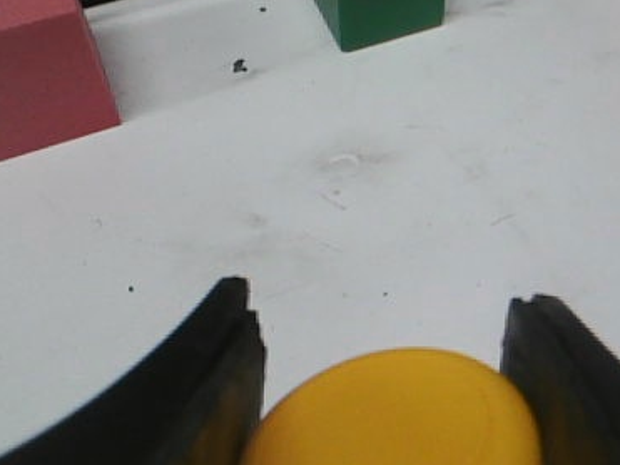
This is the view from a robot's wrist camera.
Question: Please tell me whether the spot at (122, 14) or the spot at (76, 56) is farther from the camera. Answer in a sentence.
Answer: Between the spot at (122, 14) and the spot at (76, 56), the object deeper in the scene is the spot at (122, 14).

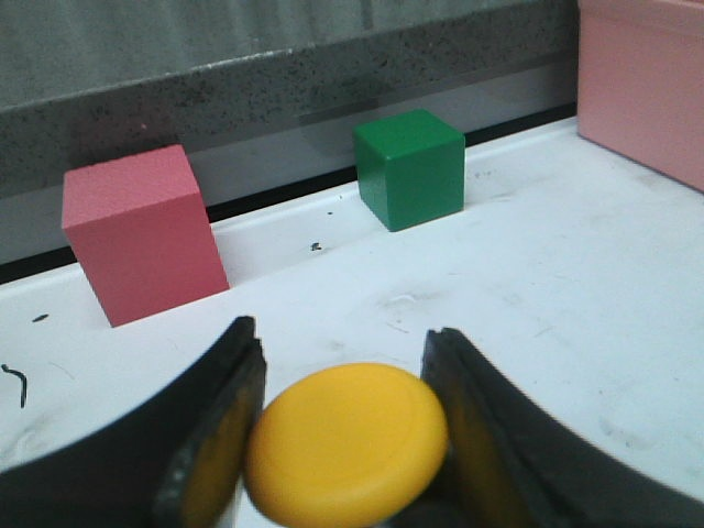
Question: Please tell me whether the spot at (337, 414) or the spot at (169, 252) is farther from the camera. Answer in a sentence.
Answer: Between the spot at (337, 414) and the spot at (169, 252), the object deeper in the scene is the spot at (169, 252).

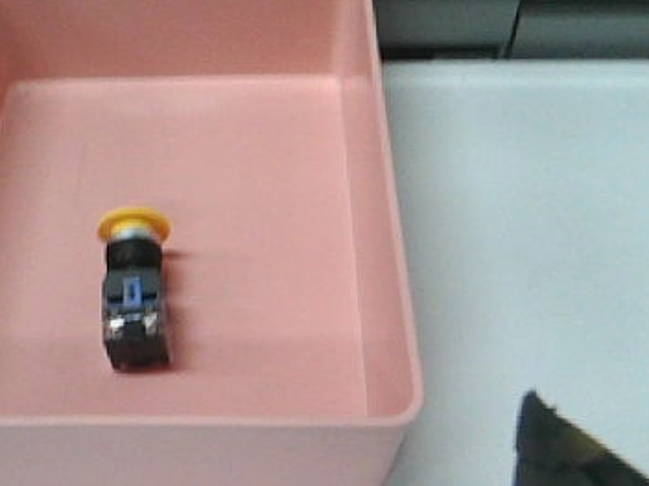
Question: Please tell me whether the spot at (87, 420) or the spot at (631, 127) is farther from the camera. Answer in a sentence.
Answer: Between the spot at (87, 420) and the spot at (631, 127), the object deeper in the scene is the spot at (631, 127).

